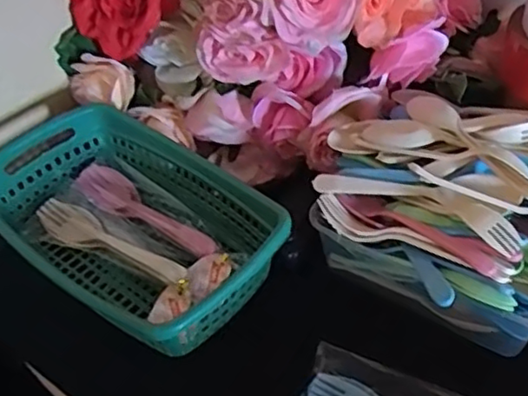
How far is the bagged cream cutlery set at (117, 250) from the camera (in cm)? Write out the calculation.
Edge pixels: (38, 221), (167, 298)
Physical size ≈ 12.4 cm
Apparent size = √((167 - 38)² + (298 - 221)²) = 150 px
Focal length ≈ 630 px
Depth = focal length × physical size / apparent size = 630 × 12.4 / 150 = 52.1 cm
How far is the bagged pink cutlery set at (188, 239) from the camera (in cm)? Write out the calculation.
Edge pixels: (91, 163), (219, 285)
Physical size ≈ 15.1 cm
Apparent size = √((219 - 91)² + (285 - 163)²) = 177 px
Depth = focal length × physical size / apparent size = 630 × 15.1 / 177 = 53.7 cm
